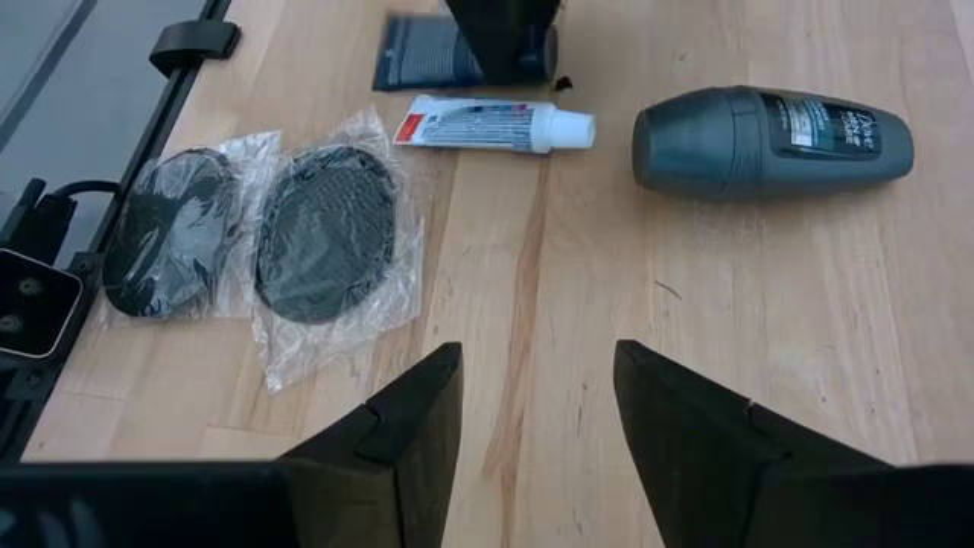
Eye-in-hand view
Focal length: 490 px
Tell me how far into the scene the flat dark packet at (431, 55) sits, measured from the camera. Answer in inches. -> The depth is 10.6in.
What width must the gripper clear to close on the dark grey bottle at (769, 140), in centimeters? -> Looks like 4.3cm.
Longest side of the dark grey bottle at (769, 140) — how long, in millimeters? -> It comes to about 110mm.
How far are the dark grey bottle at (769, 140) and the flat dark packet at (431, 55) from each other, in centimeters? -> Around 17.5cm, point to point.
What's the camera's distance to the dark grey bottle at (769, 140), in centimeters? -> About 18.7cm.
